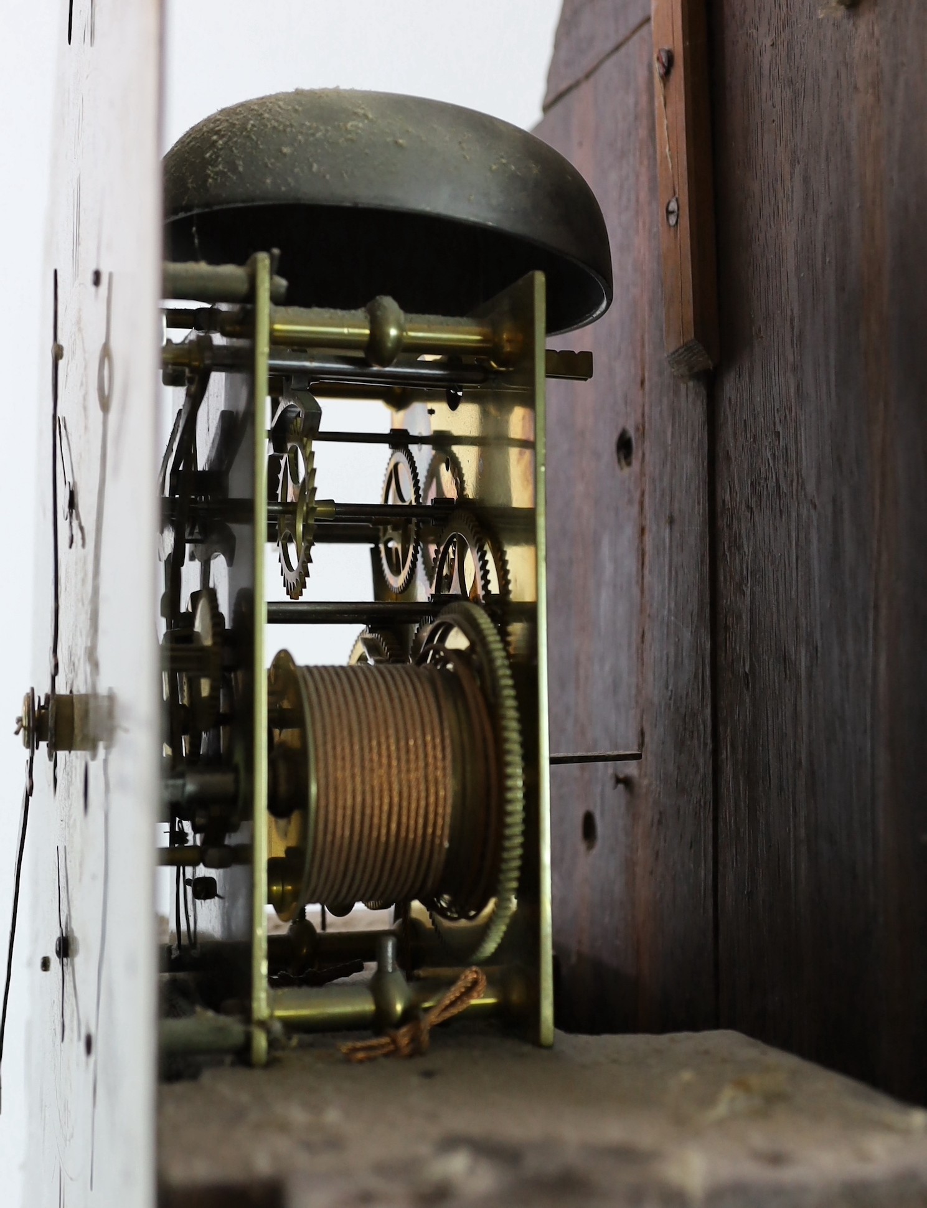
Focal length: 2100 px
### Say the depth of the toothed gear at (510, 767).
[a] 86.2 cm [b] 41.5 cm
b

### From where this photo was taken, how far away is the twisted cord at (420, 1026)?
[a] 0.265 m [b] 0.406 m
b

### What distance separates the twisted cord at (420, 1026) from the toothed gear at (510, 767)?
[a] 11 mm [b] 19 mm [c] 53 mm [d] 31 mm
c

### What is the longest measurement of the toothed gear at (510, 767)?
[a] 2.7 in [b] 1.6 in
a

